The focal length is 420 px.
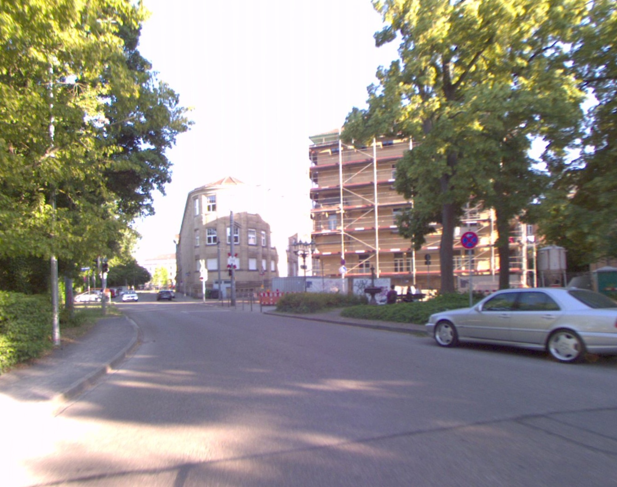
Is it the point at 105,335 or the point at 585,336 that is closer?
the point at 585,336

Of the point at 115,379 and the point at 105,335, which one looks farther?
the point at 105,335

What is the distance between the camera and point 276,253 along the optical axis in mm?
68145

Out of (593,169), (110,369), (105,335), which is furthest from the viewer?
(593,169)

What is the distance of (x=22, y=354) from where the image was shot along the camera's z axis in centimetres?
741

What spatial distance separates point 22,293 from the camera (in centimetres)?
1132

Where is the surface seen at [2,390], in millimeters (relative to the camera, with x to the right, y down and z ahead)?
(-5005, 2388, 6517)

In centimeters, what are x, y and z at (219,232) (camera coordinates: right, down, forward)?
(-1271, -144, 5960)

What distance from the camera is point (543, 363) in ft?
27.4

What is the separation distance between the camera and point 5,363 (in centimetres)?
706

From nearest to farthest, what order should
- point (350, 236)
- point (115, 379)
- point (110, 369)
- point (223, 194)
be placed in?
1. point (115, 379)
2. point (110, 369)
3. point (350, 236)
4. point (223, 194)

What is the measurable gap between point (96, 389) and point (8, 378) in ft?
5.37

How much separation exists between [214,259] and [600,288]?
153ft

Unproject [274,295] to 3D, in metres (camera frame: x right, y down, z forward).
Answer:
(-2.63, 3.94, 31.35)

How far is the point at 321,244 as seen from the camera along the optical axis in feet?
132

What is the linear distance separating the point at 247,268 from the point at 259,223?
728 cm

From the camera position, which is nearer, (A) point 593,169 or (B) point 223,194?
(A) point 593,169

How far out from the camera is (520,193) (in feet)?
51.4

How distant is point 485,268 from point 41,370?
34203mm

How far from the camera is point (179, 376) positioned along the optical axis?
782cm

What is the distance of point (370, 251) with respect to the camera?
37524mm

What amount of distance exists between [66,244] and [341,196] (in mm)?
33202

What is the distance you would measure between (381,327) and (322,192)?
2723 centimetres
